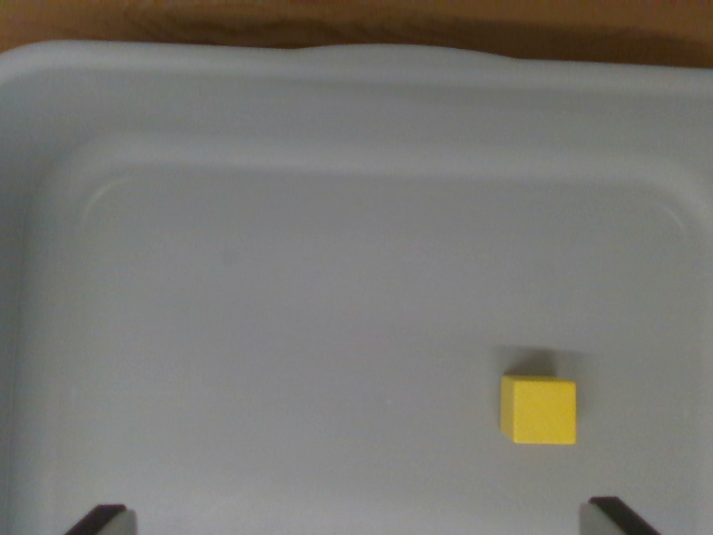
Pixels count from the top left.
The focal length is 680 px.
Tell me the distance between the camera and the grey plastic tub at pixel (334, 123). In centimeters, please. 52.6 cm
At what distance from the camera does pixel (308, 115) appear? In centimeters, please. 52.0 cm
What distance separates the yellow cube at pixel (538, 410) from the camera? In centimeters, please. 48.3 cm
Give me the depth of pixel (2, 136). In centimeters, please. 46.0 cm
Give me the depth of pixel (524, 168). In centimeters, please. 53.2 cm
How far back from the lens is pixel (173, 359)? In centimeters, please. 52.0 cm
